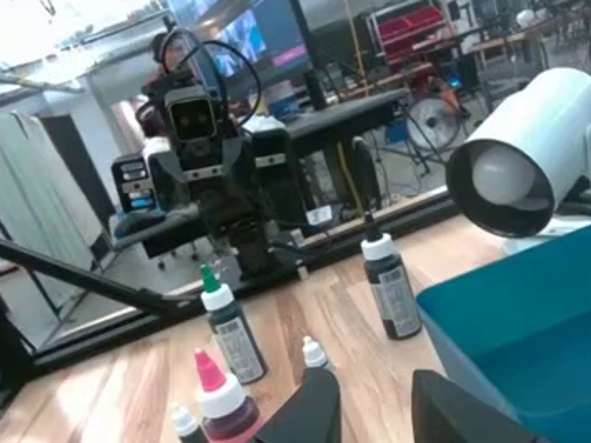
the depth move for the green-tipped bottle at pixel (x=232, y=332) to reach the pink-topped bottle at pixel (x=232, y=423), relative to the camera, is closer
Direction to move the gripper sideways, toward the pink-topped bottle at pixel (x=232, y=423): left.
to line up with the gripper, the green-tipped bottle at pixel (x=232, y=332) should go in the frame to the right.
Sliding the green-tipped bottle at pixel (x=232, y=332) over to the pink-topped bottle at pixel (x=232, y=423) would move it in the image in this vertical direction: down.
